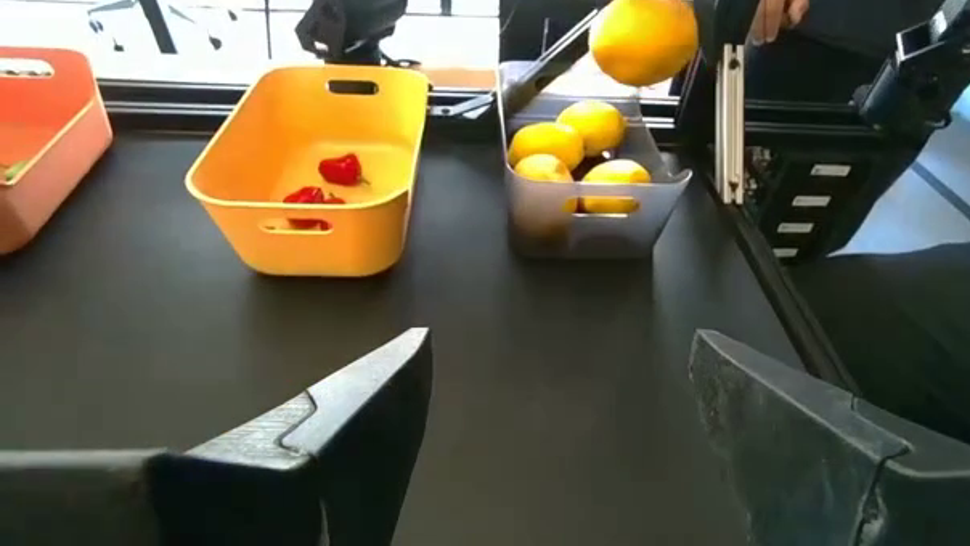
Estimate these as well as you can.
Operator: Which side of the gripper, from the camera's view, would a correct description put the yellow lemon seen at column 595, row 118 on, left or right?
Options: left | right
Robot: right
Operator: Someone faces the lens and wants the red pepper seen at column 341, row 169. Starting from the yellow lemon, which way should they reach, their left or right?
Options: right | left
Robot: right
